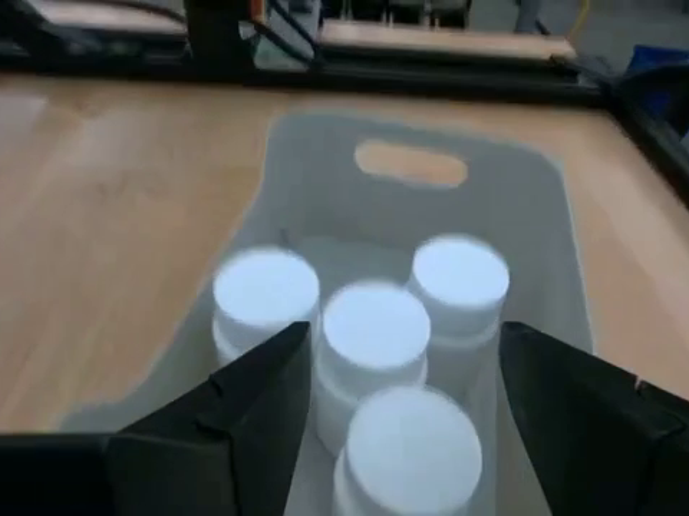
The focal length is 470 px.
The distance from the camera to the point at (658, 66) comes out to 40 cm.
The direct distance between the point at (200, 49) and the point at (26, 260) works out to 23 cm.
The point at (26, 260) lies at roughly 26 cm from the camera.
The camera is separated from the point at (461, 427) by 12 cm.
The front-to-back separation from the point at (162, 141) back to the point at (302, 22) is 9 cm.
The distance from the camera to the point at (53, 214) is 29 cm.
